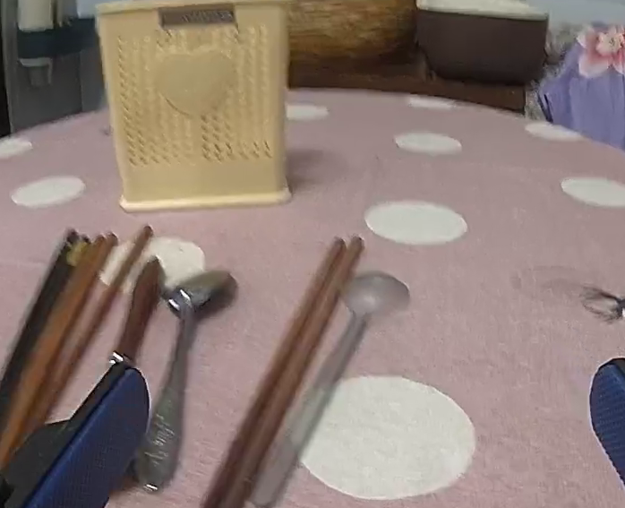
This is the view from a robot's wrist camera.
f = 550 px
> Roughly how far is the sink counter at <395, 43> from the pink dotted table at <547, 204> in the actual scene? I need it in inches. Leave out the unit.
27.7
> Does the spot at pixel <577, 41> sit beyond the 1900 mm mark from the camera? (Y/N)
N.
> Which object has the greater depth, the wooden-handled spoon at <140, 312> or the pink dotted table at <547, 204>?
pink dotted table
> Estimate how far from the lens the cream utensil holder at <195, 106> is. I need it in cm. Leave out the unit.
38.0
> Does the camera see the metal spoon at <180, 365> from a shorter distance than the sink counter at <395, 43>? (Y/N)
Y.
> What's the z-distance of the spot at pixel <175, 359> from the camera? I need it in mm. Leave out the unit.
251
